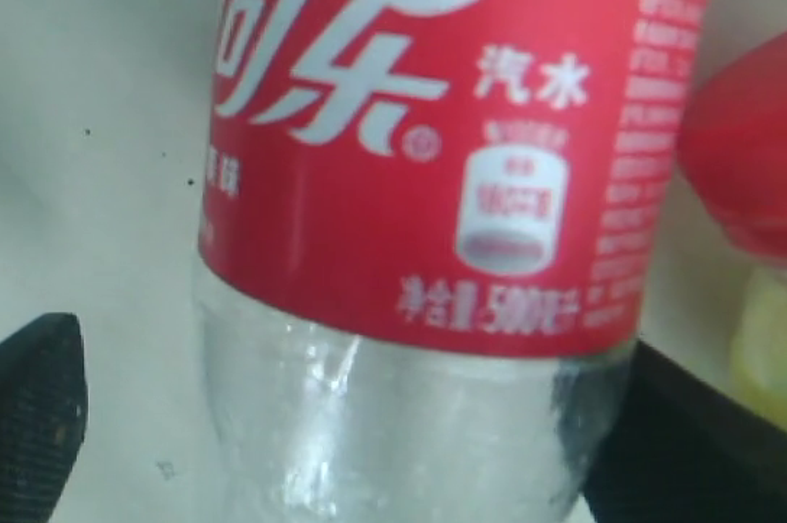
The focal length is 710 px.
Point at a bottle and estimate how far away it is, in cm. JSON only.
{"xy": [460, 29], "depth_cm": 6.9}
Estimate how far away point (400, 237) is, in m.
0.072
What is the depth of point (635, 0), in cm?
7.1
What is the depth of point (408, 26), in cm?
7.0
